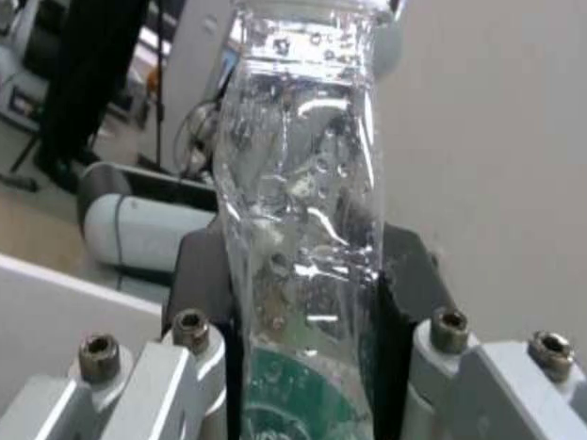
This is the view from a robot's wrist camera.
Q1. Taking the point at (545, 230) as the closer one, how much farther is the point at (95, 26)? Round it.
A1. approx. 0.4 meters

Q2. how far away is the point at (37, 45) from the point at (180, 45)
Round it.
A2. approx. 0.9 meters

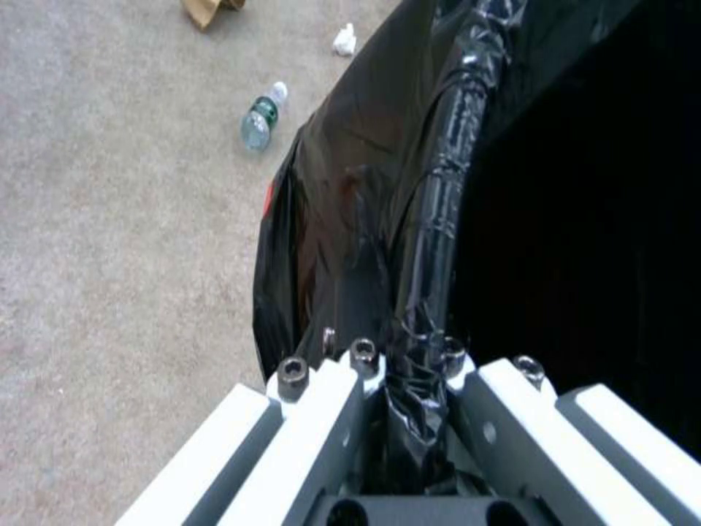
Q3. how far away is the point at (124, 96) from the black bag @ (366, 220)
Round it.
A3. approx. 0.8 meters

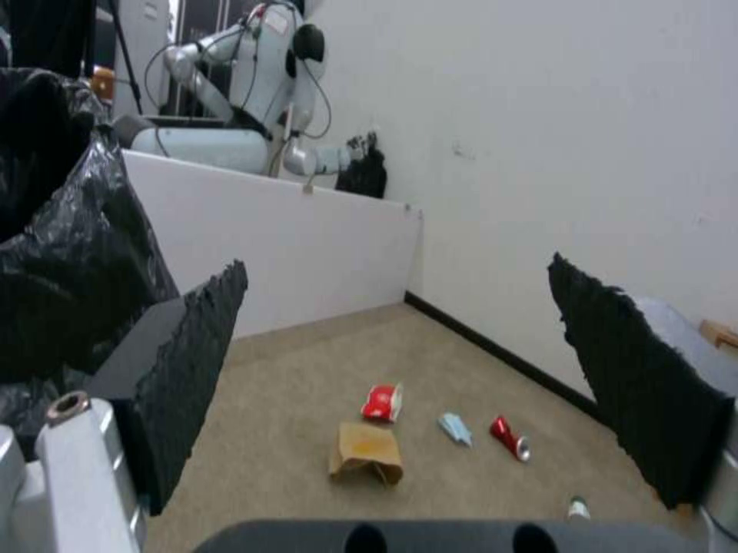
Q4. how far away is the carton @ (383, 402) from the point at (543, 184)
Round it.
A4. approx. 1.1 meters

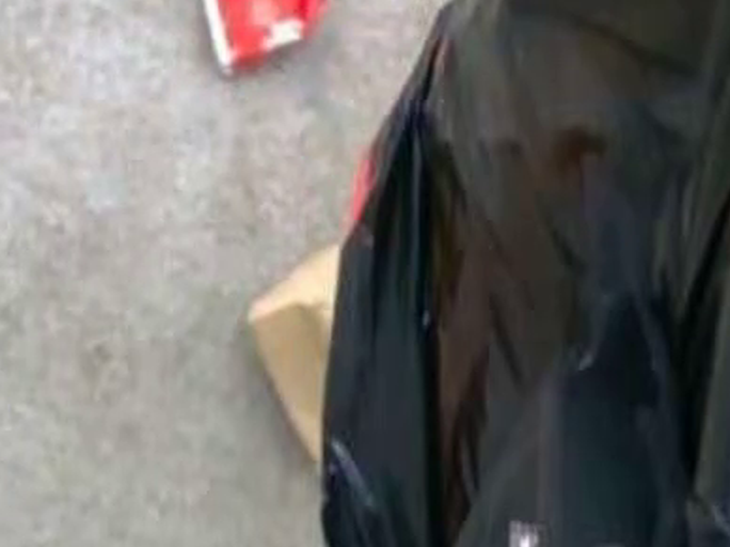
Q5. how far away is the point at (330, 218) from the point at (29, 393)
Round it.
A5. approx. 0.2 meters

